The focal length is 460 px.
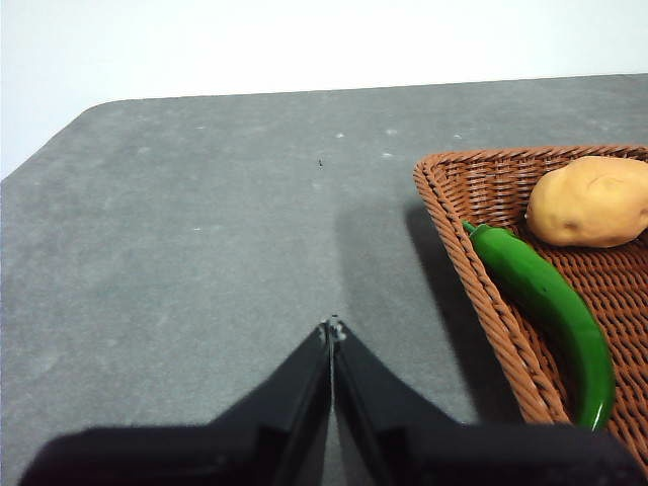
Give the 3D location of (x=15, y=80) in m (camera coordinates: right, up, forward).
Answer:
(-0.468, 0.242, 0.682)

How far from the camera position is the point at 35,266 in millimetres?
362

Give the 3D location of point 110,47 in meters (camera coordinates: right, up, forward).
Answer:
(-0.320, 0.286, 0.671)

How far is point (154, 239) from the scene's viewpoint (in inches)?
15.33

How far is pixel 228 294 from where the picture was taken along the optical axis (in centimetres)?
32.9

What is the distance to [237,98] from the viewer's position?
0.708m

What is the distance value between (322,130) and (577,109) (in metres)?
0.347

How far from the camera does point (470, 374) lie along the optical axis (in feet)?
0.866

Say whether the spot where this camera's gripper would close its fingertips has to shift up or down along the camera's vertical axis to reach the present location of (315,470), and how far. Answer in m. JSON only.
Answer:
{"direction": "down", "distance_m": 0.023}

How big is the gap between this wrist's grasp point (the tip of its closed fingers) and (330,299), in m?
0.188

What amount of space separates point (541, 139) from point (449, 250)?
356 millimetres

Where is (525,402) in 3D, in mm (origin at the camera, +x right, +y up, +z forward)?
(77, -63, 183)

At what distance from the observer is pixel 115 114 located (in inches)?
26.09

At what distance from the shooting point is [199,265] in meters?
0.357

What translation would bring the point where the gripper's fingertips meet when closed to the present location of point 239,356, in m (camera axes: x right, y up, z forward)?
(-0.056, -0.042, 0.147)

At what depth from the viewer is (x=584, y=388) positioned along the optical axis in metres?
0.223

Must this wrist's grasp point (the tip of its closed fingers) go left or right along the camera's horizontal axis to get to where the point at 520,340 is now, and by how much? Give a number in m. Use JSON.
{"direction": "right", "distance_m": 0.083}

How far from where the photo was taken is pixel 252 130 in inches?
23.51

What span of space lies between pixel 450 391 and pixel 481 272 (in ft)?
0.229

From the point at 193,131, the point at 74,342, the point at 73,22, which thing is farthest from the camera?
the point at 73,22

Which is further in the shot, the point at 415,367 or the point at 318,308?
the point at 318,308

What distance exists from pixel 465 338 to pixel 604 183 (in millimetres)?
140

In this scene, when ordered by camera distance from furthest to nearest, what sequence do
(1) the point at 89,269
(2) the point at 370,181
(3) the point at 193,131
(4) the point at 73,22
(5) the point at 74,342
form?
(4) the point at 73,22 → (3) the point at 193,131 → (2) the point at 370,181 → (1) the point at 89,269 → (5) the point at 74,342

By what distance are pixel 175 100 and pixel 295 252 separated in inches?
18.06

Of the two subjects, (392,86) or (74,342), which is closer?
(74,342)

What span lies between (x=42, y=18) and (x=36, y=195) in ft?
1.120

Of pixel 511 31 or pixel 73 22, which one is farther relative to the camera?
pixel 511 31
